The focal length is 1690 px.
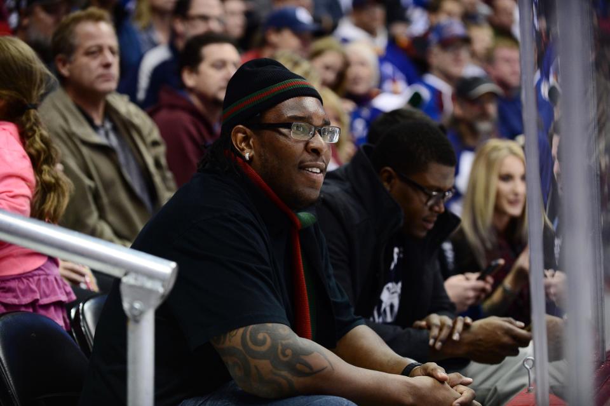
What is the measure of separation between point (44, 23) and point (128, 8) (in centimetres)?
247

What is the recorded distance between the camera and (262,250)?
508 centimetres

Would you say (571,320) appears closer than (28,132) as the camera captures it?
Yes

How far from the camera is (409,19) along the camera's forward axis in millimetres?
19984

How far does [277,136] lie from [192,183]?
0.36 m

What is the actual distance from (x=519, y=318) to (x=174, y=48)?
13.0 ft

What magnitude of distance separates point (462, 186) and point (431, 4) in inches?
289

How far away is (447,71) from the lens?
16906 millimetres

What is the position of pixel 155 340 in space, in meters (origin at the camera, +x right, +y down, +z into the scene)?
(-0.44, 0.40, 4.96)

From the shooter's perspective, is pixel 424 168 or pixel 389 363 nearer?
pixel 389 363

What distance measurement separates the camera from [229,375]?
5.14m

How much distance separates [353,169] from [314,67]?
577 cm

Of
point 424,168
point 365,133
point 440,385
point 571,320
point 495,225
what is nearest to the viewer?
point 571,320

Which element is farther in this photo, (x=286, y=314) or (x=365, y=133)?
(x=365, y=133)

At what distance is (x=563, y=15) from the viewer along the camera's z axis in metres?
3.79

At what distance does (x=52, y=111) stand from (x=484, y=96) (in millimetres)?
5819

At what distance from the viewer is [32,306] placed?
6090 mm

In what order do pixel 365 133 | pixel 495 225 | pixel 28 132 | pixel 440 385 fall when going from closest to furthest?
pixel 440 385, pixel 28 132, pixel 495 225, pixel 365 133

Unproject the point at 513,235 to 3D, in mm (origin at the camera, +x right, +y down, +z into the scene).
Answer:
(1296, 201, 10523)

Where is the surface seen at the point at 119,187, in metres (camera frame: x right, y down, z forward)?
(-1.01, -0.08, 9.22)

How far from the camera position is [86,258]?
11.4 feet

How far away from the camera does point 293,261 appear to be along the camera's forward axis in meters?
5.54

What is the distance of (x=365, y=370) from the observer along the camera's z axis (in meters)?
5.05
